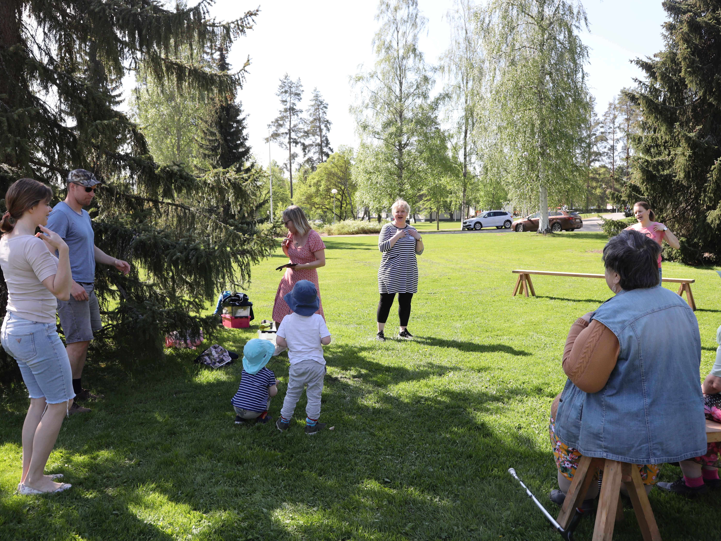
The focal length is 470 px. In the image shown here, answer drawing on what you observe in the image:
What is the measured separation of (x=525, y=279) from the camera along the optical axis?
10.8 metres

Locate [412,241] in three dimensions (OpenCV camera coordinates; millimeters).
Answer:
(750, -418, 6804)

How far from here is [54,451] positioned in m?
3.73

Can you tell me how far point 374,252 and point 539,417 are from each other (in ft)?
58.9

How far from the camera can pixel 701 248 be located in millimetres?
14816

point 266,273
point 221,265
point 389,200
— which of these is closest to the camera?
point 221,265

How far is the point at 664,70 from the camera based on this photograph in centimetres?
1474

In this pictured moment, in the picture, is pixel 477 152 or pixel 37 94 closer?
pixel 37 94

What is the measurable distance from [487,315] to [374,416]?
16.0 ft

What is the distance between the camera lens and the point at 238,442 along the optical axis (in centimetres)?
387

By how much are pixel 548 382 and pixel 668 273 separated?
1059 centimetres

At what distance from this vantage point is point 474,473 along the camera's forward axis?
3360mm

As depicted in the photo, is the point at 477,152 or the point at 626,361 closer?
the point at 626,361

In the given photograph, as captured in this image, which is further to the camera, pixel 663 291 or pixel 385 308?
pixel 385 308

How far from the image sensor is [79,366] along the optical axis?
4652 millimetres

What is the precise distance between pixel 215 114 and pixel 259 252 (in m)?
15.7

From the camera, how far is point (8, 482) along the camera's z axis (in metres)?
3.30

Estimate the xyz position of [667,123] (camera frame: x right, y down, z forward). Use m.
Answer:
(9.75, -4.68, 14.73)

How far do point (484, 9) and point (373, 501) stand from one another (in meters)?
27.8

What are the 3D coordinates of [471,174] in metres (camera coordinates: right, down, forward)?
(9.66, -8.34, 40.56)

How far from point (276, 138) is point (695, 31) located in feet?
158

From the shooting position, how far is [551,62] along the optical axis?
23.7 metres

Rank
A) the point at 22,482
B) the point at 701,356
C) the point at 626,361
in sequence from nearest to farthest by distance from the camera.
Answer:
the point at 626,361
the point at 22,482
the point at 701,356
